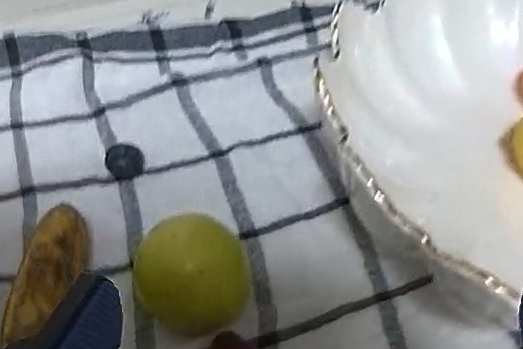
- Horizontally in the image, is the smooth green fruit near (187, 262) on the left or the right of the white scalloped bowl near (413, 75)?
- left
- Would a 0.08 m gap between the fingers be too small for the smooth green fruit near (187, 262)? Yes or no?
- no
- Which is it in the photo: is the smooth green fruit near (187, 262) up or down from the white scalloped bowl near (413, 75)?
- down
- What depth direction, closer to the camera or farther from it, takes the smooth green fruit near (187, 262) to the white scalloped bowl near (413, 75)?
- farther
